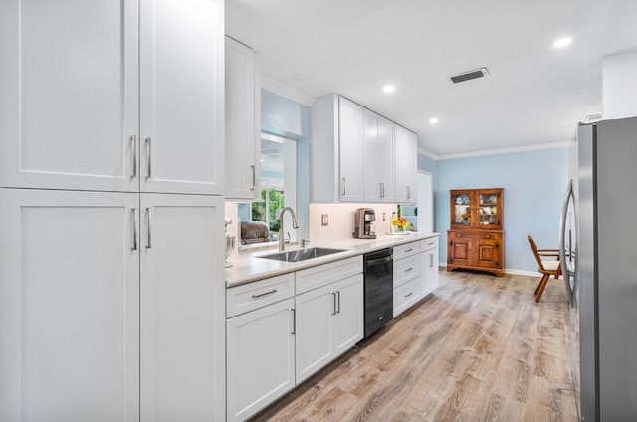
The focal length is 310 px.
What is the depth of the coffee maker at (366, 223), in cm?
403.9
